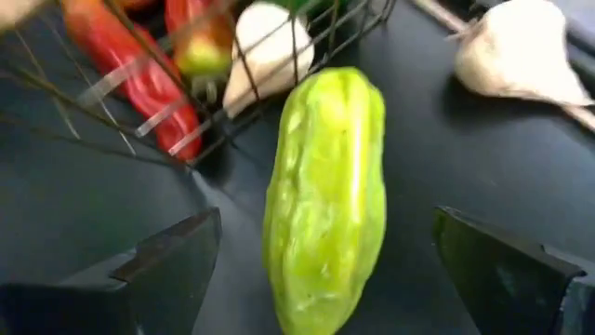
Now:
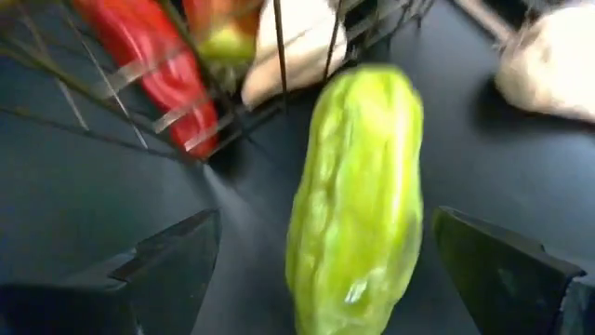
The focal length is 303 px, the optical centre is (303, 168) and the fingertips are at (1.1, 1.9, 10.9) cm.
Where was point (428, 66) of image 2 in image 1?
[397, 65]
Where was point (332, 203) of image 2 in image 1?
[296, 190]
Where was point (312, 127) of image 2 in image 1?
[281, 124]
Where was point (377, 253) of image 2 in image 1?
[339, 233]
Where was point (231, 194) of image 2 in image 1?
[219, 196]
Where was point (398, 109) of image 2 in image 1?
[354, 101]
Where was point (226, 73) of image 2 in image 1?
[207, 86]
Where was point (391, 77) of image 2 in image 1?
[348, 75]
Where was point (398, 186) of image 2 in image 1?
[356, 171]
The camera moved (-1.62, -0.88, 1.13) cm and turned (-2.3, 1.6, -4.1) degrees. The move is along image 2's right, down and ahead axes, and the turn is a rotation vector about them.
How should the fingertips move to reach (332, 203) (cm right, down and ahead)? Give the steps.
In image 1: (296, 190)
Lens distortion: small
Corrected for the turn = (296, 190) rotated by (2.3, -1.6, 4.1) degrees = (286, 177)
Shift in x = 286 - 332 = -46 px
Pixels from centre = 286 - 303 = -17 px
Depth = (focal length × move right - pixels from centre × move ahead) / shift = (303 × (-1.62) - (-17) × 1.13) / (-46) = (-490.86 - (-19.21)) / (-46) = -471.65 / (-46) = 10.3 cm
Right of the camera = (x - centre x) × depth / focal length = (332 - 303) × 10.3 / 303 = 1.0 cm
Down from the camera = (y - centre y) × depth / focal length = (203 - 168) × 10.3 / 303 = 1.2 cm
From the fingertips = (right, down, depth) - fingertips = (1.0, 1.2, 10.3) - (1.1, 1.9, 10.9) = (-0.1, -0.7, -0.6) cm
Between the fingers? yes
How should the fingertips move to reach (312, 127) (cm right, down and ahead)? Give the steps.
In image 1: (281, 124)
Lens distortion: small
Corrected for the turn = (281, 124) rotated by (2.3, -1.6, 4.1) degrees = (276, 110)
Shift in x = 276 - 312 = -36 px
Pixels from centre = 276 - 303 = -27 px
Depth = (focal length × move right - pixels from centre × move ahead) / shift = (303 × (-1.62) - (-27) × 1.13) / (-36) = (-490.86 - (-30.51)) / (-36) = -460.35 / (-36) = 12.8 cm
Right of the camera = (x - centre x) × depth / focal length = (312 - 303) × 12.8 / 303 = 0.4 cm
Down from the camera = (y - centre y) × depth / focal length = (127 - 168) × 12.8 / 303 = -1.7 cm
From the fingertips = (right, down, depth) - fingertips = (0.4, -1.7, 12.8) - (1.1, 1.9, 10.9) = (-0.7, -3.6, 1.9) cm
Between the fingers? no
